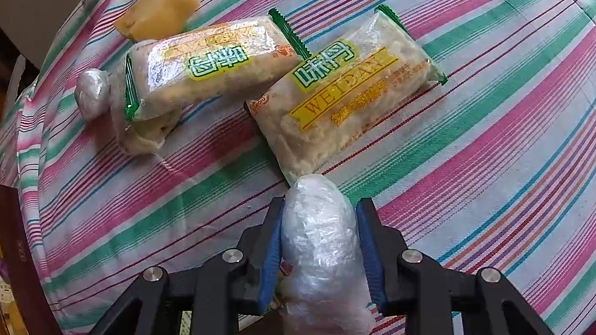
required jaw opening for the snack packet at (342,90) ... 4.7 centimetres.
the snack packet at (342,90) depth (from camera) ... 12.5 centimetres.
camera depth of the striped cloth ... 11.5 centimetres.
